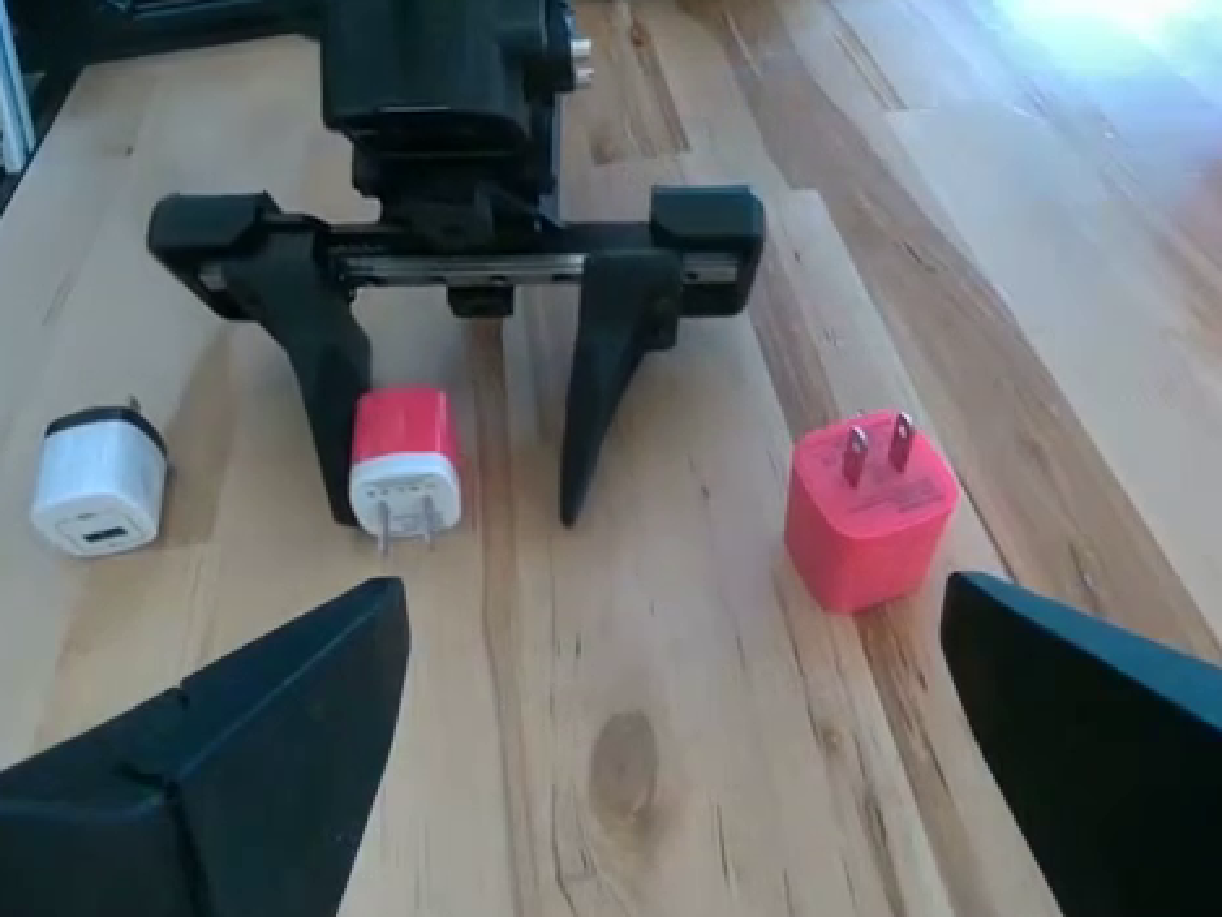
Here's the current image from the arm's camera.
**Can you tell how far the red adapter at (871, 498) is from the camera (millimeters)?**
202 mm

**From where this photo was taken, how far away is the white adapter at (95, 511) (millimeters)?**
243 mm

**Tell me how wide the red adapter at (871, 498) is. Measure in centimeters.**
4.6 cm

